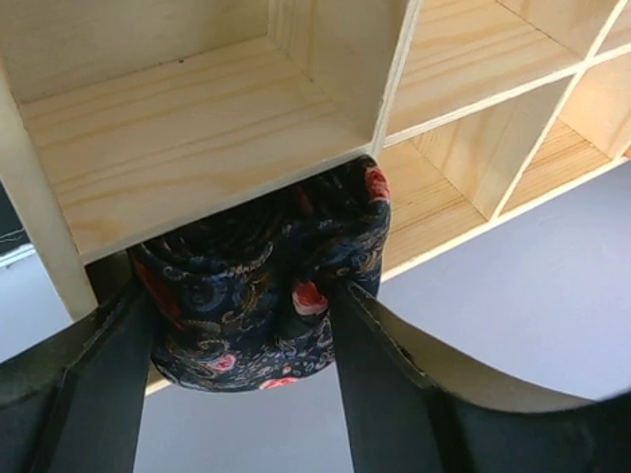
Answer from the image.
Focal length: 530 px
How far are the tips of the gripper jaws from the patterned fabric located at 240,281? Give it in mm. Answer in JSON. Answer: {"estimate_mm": 30}
